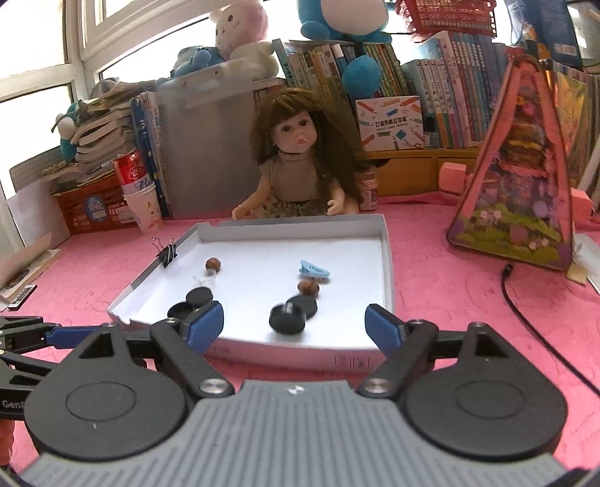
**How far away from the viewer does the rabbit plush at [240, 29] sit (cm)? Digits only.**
47.2

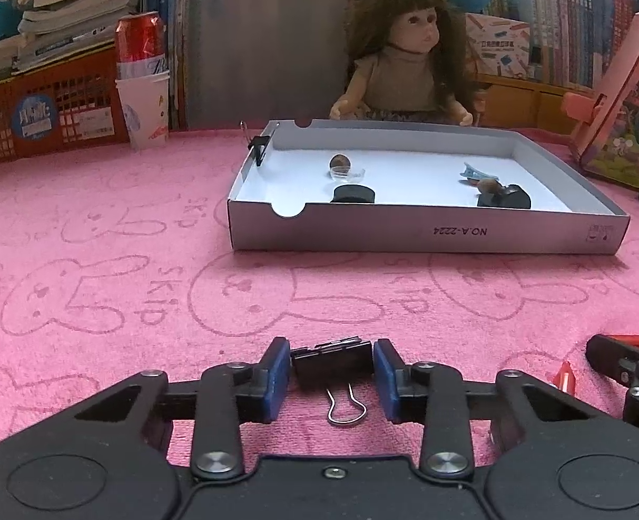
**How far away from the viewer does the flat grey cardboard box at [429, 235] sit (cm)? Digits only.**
24.5

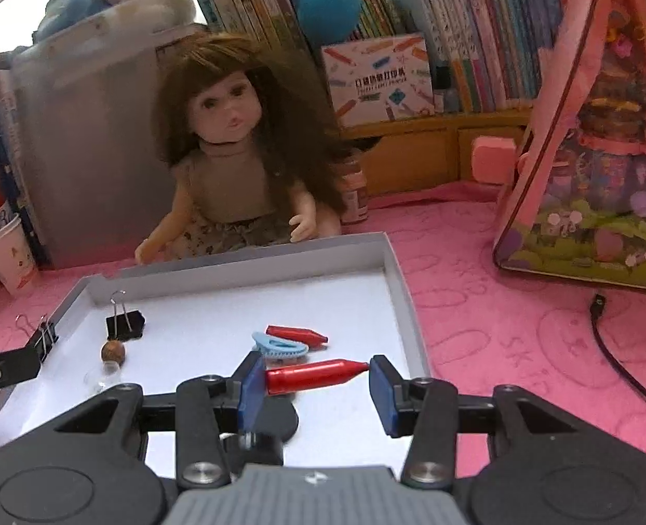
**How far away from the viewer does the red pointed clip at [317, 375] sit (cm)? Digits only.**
14.3

